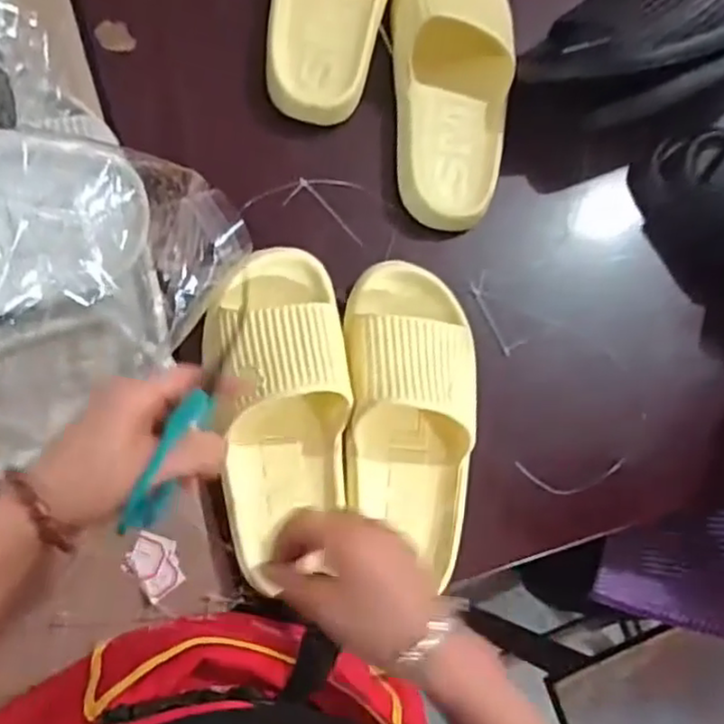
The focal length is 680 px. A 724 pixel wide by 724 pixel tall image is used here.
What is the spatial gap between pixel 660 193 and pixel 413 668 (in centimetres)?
51.6

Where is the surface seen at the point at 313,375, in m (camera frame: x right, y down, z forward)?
(-0.035, 0.010, 0.489)

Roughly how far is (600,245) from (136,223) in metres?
0.438

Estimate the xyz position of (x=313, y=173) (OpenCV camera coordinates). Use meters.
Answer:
(-0.042, -0.157, 0.590)

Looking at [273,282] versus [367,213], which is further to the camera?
[367,213]

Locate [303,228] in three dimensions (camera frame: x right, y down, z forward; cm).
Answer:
(-4.9, -10.7, 56.6)

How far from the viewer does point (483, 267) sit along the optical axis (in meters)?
0.607

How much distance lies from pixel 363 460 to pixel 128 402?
0.231 metres

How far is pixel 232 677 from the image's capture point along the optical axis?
0.352 m

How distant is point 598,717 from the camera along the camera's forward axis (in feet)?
2.861

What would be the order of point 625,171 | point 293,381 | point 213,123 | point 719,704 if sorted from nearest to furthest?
point 293,381
point 213,123
point 625,171
point 719,704

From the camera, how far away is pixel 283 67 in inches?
22.79

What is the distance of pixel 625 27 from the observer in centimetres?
59.1

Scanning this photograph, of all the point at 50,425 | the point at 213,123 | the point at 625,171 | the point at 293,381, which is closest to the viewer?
the point at 50,425

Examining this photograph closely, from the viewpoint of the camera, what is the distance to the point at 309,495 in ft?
1.675

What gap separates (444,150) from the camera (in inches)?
23.88

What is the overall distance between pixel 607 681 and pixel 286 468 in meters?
0.625

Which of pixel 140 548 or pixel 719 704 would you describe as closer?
pixel 140 548

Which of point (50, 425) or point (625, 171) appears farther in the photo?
point (625, 171)

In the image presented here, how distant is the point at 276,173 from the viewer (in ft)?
1.919

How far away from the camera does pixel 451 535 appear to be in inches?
20.60

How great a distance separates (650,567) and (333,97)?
0.615 meters

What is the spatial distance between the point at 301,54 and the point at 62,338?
32.4 cm
